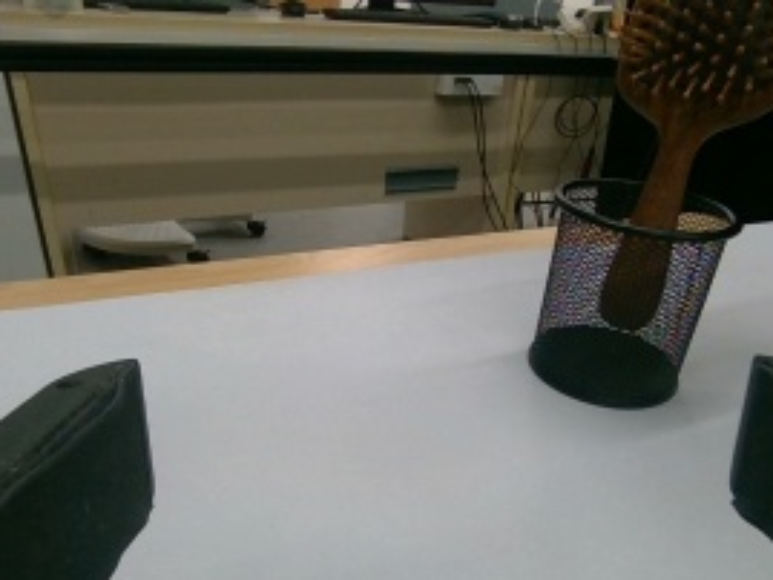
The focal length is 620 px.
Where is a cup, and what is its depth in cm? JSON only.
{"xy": [613, 366], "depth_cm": 31.3}
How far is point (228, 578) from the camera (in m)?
0.215
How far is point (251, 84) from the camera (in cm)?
132.9
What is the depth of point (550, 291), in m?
0.332
